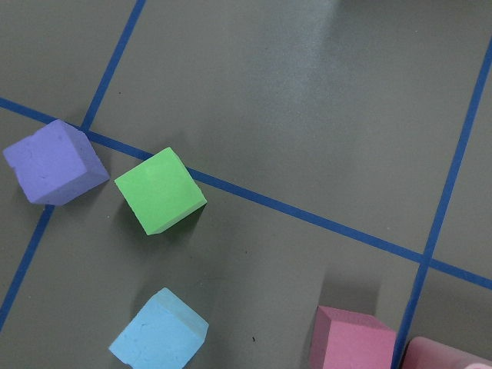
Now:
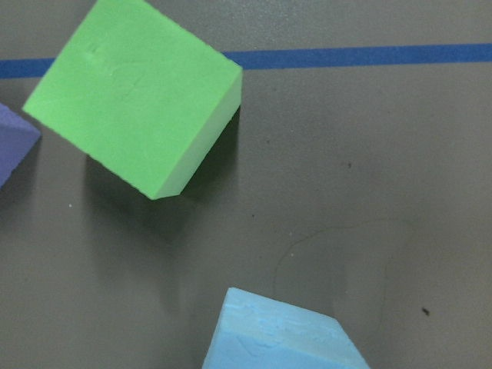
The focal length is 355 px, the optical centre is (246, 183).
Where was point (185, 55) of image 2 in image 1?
[183, 185]
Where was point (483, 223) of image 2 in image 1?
[298, 306]
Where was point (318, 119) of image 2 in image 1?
[240, 224]
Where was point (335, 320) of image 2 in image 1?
[206, 322]
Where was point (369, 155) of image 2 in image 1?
[257, 251]
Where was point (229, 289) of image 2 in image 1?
[164, 288]
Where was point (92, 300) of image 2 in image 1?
[98, 266]
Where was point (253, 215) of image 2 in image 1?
[191, 257]
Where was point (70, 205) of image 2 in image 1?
[108, 216]
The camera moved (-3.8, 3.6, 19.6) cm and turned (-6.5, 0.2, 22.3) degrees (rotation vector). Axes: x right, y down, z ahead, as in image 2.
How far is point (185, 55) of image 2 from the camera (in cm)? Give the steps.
In image 1: (183, 185)
Lens distortion: small
Without the rotation = (183, 185) rotated by (6.5, -0.2, -22.3) degrees = (179, 170)
Parallax in y = 170 - 55 = 115 px
Pixels from centre = 170 - 183 = -13 px
Depth = (focal length · move down - pixels from centre · move ahead) / parallax = (355 · 3.6 - (-13) · 19.6) / 115 = (1278 - (-254.8)) / 115 = 1532.8 / 115 = 13.3 cm
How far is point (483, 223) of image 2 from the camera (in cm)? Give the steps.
In image 1: (298, 306)
Lens distortion: small
Without the rotation = (298, 306) rotated by (6.5, -0.2, -22.3) degrees = (329, 236)
Parallax in x = 329 - 483 = -154 px
Pixels from centre = 329 - 246 = 83 px
Depth = (focal length · move right - pixels from centre · move ahead) / parallax = (355 · (-3.8) - 83 · 19.6) / (-154) = (-1349 - 1626.8) / (-154) = -2975.8 / (-154) = 19.3 cm
